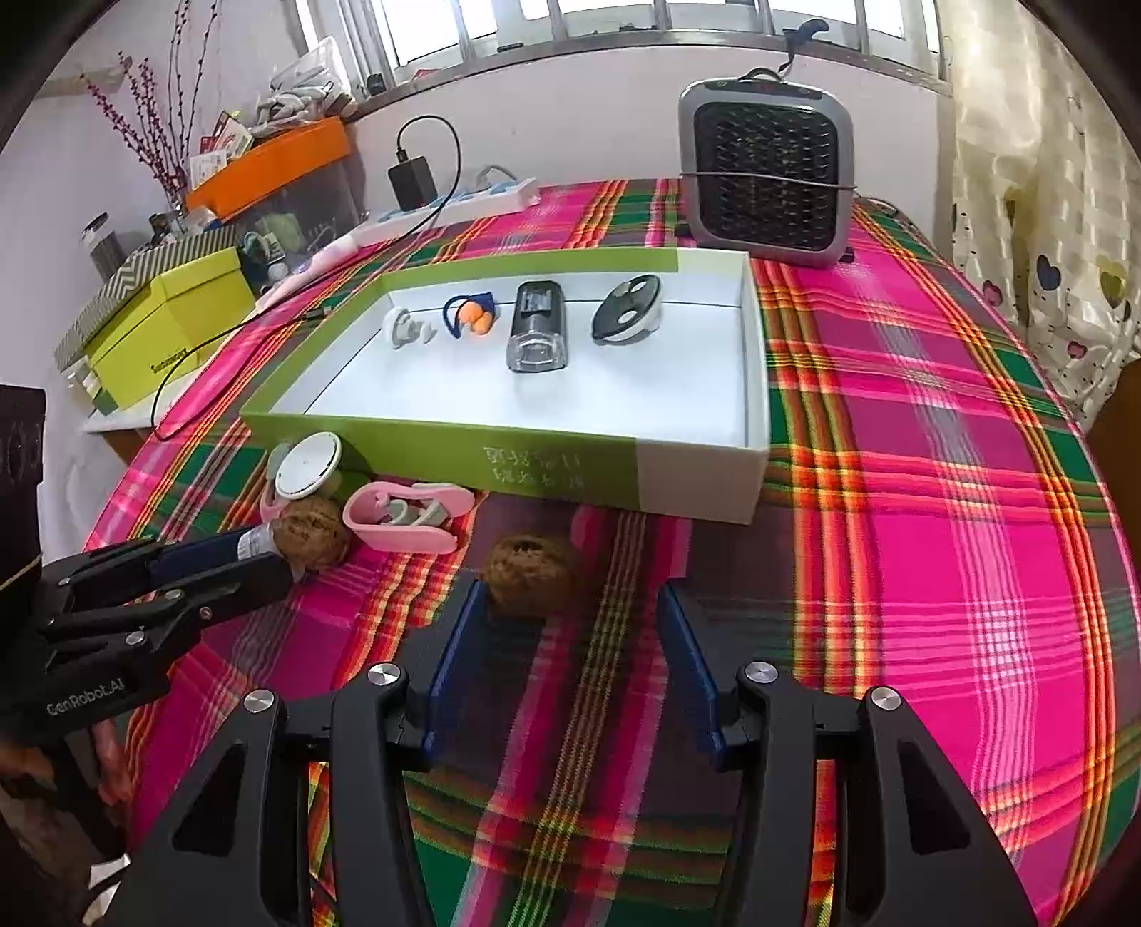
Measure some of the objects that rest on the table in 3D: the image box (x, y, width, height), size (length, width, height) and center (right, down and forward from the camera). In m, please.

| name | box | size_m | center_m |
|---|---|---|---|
| pink plastic clip | [343, 482, 132, 73] | [0.048, 0.022, 0.017] | [-0.060, 0.021, 0.152] |

